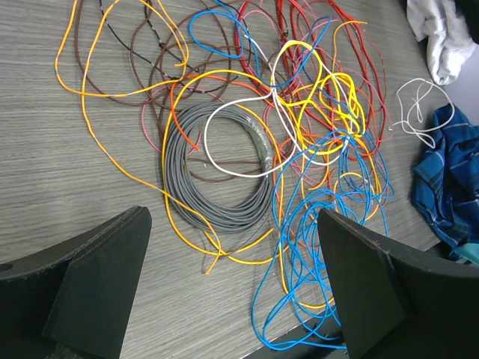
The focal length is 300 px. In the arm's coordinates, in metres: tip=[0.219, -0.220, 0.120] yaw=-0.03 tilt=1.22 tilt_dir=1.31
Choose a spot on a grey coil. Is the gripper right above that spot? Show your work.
Grey coil: pixel (227, 220)
Where the gripper would land: (163, 233)
Offset right in the picture ≈ 0.052 m
Offset up in the picture ≈ 0.014 m
Picture right, in the arm's axes = (cos(yaw), sin(yaw)) = (cos(-0.03), sin(-0.03)) = (1.000, -0.030)
Picture up, in the arm's axes = (-sin(yaw), cos(yaw)) = (0.030, 1.000)
Move = offset right × picture right + offset up × picture up = 0.052 × (1.000, -0.030) + 0.014 × (0.030, 1.000) = (0.052, 0.012) m
Goal = tip + move = (0.219, -0.220) + (0.052, 0.012) = (0.271, -0.208) m
Length of the move = √(0.052² + 0.012²) = 0.053 m
Lined up (within 0.02 m)? 0.053 ≥ 0.02, so no
